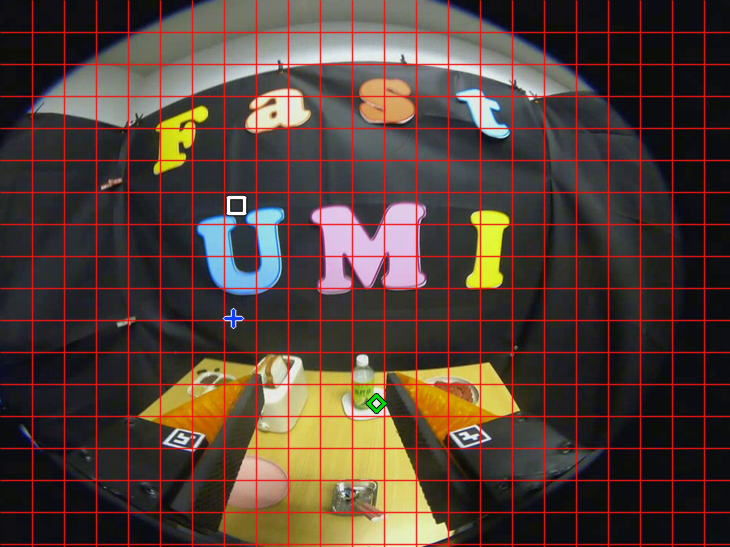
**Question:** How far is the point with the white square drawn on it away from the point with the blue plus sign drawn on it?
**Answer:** The distance is about 471 mm.

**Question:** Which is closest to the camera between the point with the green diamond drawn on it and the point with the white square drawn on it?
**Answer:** It looks like the point with the green diamond drawn on it is nearer.

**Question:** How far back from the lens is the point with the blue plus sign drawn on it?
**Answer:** Around 812 mm.

